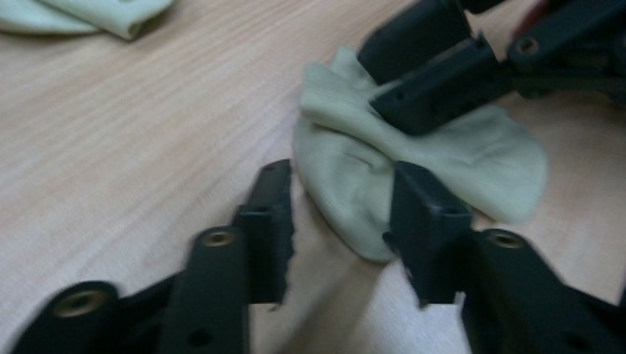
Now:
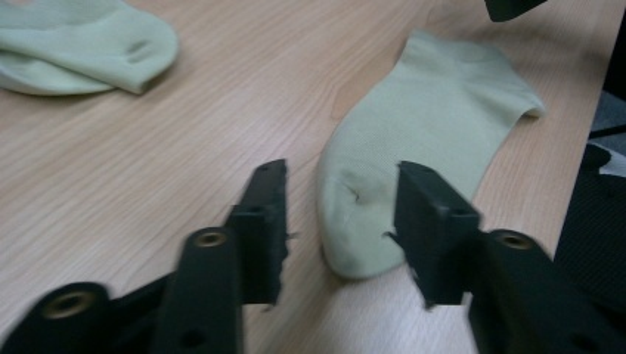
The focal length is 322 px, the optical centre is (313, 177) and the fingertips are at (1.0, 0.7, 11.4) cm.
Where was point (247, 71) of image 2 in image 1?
[261, 23]
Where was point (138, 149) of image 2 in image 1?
[120, 104]
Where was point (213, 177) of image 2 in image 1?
[206, 142]
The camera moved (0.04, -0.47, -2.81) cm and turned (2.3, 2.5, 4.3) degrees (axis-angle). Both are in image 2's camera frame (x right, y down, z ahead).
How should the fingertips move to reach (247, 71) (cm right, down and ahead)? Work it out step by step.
In image 1: (261, 23)
Lens distortion: small
With the camera's turn undone = (261, 23) rotated by (-2.3, -2.5, -4.3) degrees = (237, 42)
Shift in y = 42 - 71 = -29 px
Pixels from centre = 42 - 177 = -135 px
Depth = (focal length * move down - pixels from centre * move ahead) / shift = (322 * (-0.47) - (-135) * (-2.81)) / (-29) = (-151.34 - 379.35) / (-29) = -530.69 / (-29) = 18.3 cm
Right of the camera = (x - centre x) * depth / focal length = (247 - 313) * 18.3 / 322 = -3.8 cm
Down from the camera = (y - centre y) * depth / focal length = (71 - 177) * 18.3 / 322 = -6.0 cm
From the fingertips = (right, down, depth) - fingertips = (-3.8, -6.0, 18.3) - (1.0, 0.7, 11.4) = (-4.8, -6.7, 6.9) cm
Is that point where the fingertips would close? no
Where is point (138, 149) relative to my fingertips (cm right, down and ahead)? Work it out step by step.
In image 1: (120, 104)
Lens distortion: small
With the camera's turn undone = (120, 104) rotated by (-2.3, -2.5, -4.3) degrees = (97, 131)
Shift in x = 97 - 138 = -41 px
Pixels from centre = 97 - 313 = -216 px
Depth = (focal length * move right - pixels from centre * move ahead) / shift = (322 * 0.04 - (-216) * (-2.81)) / (-41) = (12.88 - 606.96) / (-41) = -594.08 / (-41) = 14.5 cm
Right of the camera = (x - centre x) * depth / focal length = (138 - 313) * 14.5 / 322 = -7.9 cm
Down from the camera = (y - centre y) * depth / focal length = (149 - 177) * 14.5 / 322 = -1.3 cm
From the fingertips = (right, down, depth) - fingertips = (-7.9, -1.3, 14.5) - (1.0, 0.7, 11.4) = (-8.9, -2.0, 3.1) cm
Is that point where the fingertips would close? no
